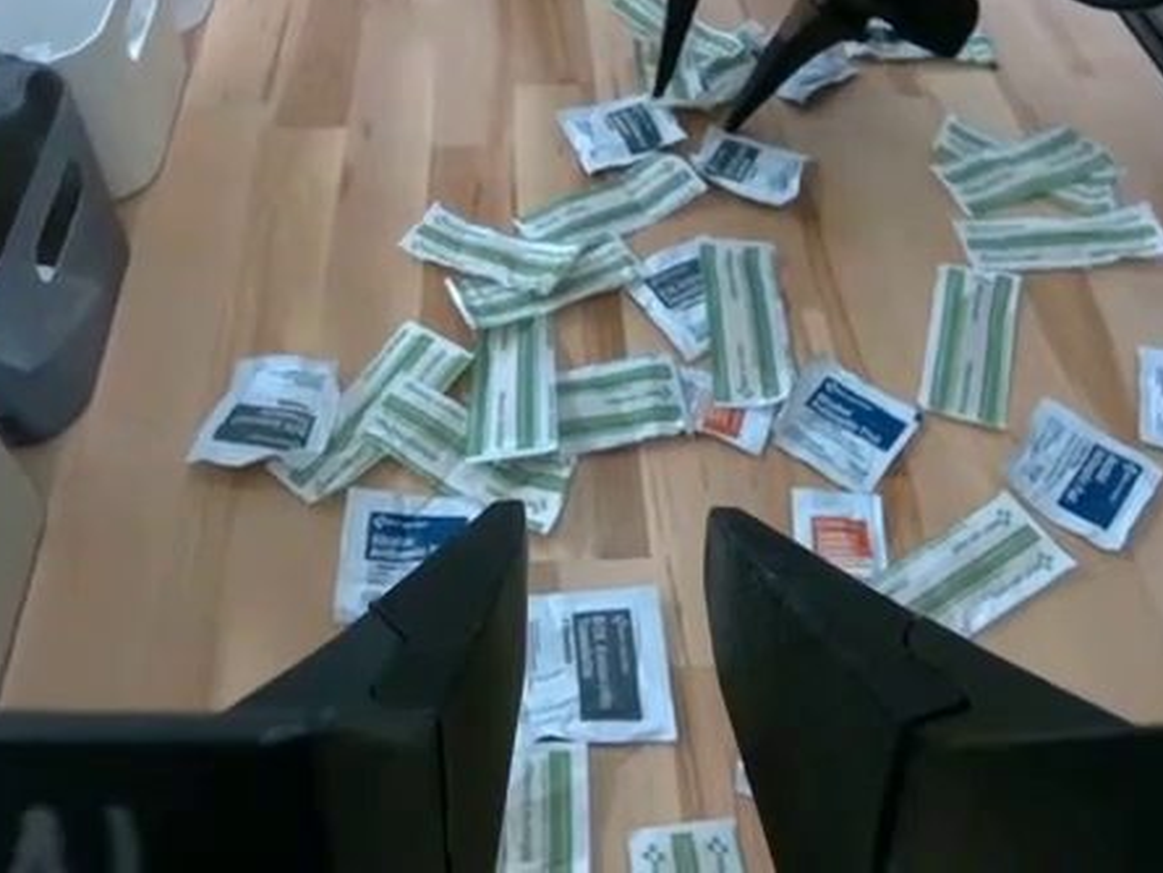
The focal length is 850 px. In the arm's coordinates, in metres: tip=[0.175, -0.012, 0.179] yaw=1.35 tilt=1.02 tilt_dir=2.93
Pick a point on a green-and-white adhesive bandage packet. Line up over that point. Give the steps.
Green-and-white adhesive bandage packet: pixel (963, 581)
Spot straight below the gripper: (598, 849)
Error right in the picture ≈ 0.132 m
Error up in the picture ≈ 0.085 m
Picture right, in the arm's axes = (cos(yaw), sin(yaw)) = (cos(1.35), sin(1.35)) = (0.219, 0.976)
Picture up, in the arm's axes = (-sin(yaw), cos(yaw)) = (-0.976, 0.219)
Move = error right × picture right + error up × picture up = 0.132 × (0.219, 0.976) + 0.085 × (-0.976, 0.219) = (-0.054, 0.147) m
New position = tip + move = (0.175, -0.012) + (-0.054, 0.147) = (0.121, 0.135) m
Length of the move = √((-0.054)² + 0.147²) = 0.157 m
Lined up to begin with (within 0.02 m)? 0.157 ≥ 0.02, so no
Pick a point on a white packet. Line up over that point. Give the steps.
White packet: pixel (1080, 477)
Spot straight below the gripper: (598, 849)
Error right in the picture ≈ 0.188 m
Error up in the picture ≈ 0.127 m
Picture right, in the arm's axes = (cos(yaw), sin(yaw)) = (cos(1.35), sin(1.35)) = (0.219, 0.976)
Picture up, in the arm's axes = (-sin(yaw), cos(yaw)) = (-0.976, 0.219)
Move = error right × picture right + error up × picture up = 0.188 × (0.219, 0.976) + 0.127 × (-0.976, 0.219) = (-0.083, 0.211) m
New position = tip + move = (0.175, -0.012) + (-0.083, 0.211) = (0.092, 0.199) m
Length of the move = √((-0.083)² + 0.211²) = 0.227 m
Lined up to begin with (within 0.02 m)? 0.227 ≥ 0.02, so no
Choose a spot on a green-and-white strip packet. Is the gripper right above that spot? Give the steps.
Green-and-white strip packet: pixel (976, 296)
Spot straight below the gripper: (598, 849)
Error right in the picture ≈ 0.173 m
Error up in the picture ≈ 0.217 m
Picture right, in the arm's axes = (cos(yaw), sin(yaw)) = (cos(1.35), sin(1.35)) = (0.219, 0.976)
Picture up, in the arm's axes = (-sin(yaw), cos(yaw)) = (-0.976, 0.219)
Move = error right × picture right + error up × picture up = 0.173 × (0.219, 0.976) + 0.217 × (-0.976, 0.219) = (-0.174, 0.216) m
New position = tip + move = (0.175, -0.012) + (-0.174, 0.216) = (0.001, 0.204) m
Length of the move = √((-0.174)² + 0.216²) = 0.277 m
Lined up (within 0.02 m)? 0.277 ≥ 0.02, so no
